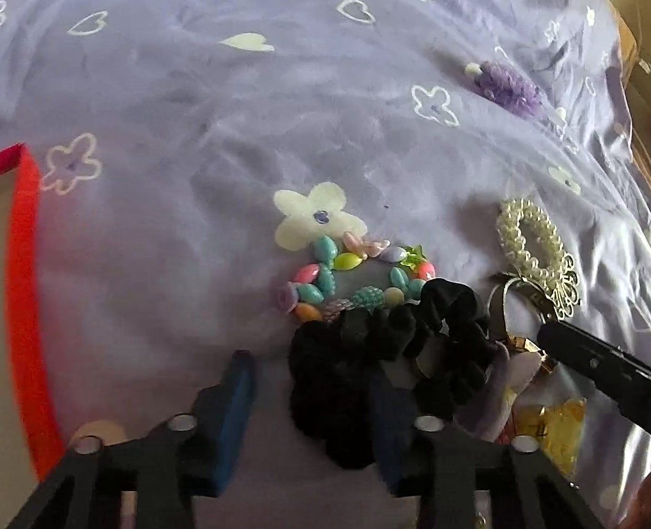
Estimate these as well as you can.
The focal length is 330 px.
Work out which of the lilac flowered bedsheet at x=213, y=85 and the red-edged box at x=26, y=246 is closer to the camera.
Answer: The red-edged box.
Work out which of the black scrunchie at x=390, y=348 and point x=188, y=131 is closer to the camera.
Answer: The black scrunchie at x=390, y=348.
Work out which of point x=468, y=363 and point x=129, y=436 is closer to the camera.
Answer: Point x=129, y=436.
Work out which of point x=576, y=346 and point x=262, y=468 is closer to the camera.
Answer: Point x=262, y=468.
